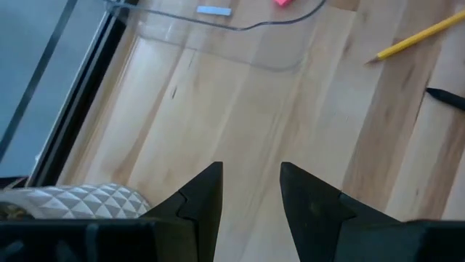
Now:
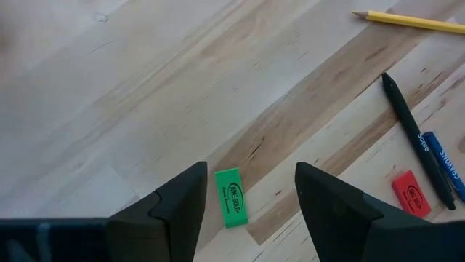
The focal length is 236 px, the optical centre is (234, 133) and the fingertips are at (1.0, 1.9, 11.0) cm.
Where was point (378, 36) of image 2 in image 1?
[400, 64]
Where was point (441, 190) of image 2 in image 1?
out of view
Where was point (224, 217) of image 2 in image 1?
out of view
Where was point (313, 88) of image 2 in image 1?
[373, 135]
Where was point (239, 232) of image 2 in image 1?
out of view
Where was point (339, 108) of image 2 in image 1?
[407, 137]
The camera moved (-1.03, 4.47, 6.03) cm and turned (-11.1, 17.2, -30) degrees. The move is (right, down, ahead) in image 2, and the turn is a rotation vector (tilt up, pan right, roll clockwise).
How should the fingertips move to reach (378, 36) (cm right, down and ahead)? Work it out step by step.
In image 1: (400, 64)
Lens distortion: small
Corrected for the turn = (400, 64) rotated by (11.1, -17.2, 30) degrees = (337, 96)
Parallax in y = 96 − 36 = 60 px
Pixels from centre = 96 − 133 = -37 px
Depth = (focal length × move down − pixels from centre × move ahead) ÷ parallax = (236 × 4.47 − (-37) × 6.03) ÷ 60 = (1054.92 − (-223.11)) ÷ 60 = 1278.03 ÷ 60 = 21.3 cm
Right of the camera ≈ 13.3 cm
Down from the camera ≈ -8.8 cm
Offset = (right, down, depth) − fingertips = (13.3, -8.8, 21.3) − (1.0, 1.9, 11.0) = (12.3, -10.7, 10.3) cm
Between the fingers? no
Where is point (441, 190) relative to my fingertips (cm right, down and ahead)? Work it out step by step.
In image 1: out of view, so can't triangulate
Depth ≈ 21.8 cm
Right of the camera ≈ 19.4 cm
Down from the camera ≈ 5.4 cm
Offset = (right, down, depth) − fingertips = (19.4, 5.4, 21.8) − (1.0, 1.9, 11.0) = (18.4, 3.5, 10.8) cm
Between the fingers? no
